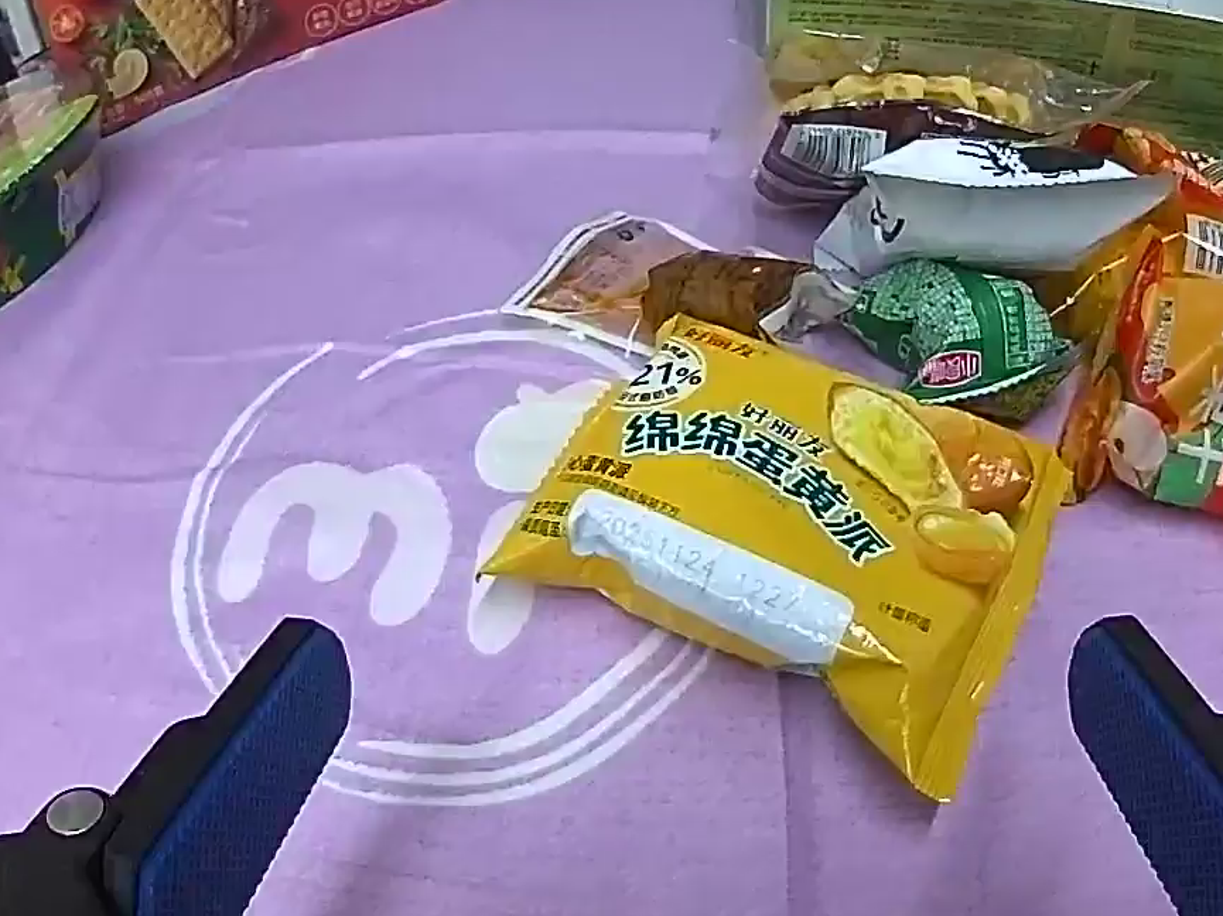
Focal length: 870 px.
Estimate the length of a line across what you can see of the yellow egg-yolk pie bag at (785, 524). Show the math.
Physical size ≈ 10.5 cm
Endpoints: (579, 423), (1017, 639)
Size in the image = √((1017 − 579)² + (639 − 423)²) = 488 px
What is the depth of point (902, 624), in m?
0.152
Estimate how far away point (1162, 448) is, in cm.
19.4
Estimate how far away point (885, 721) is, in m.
0.148
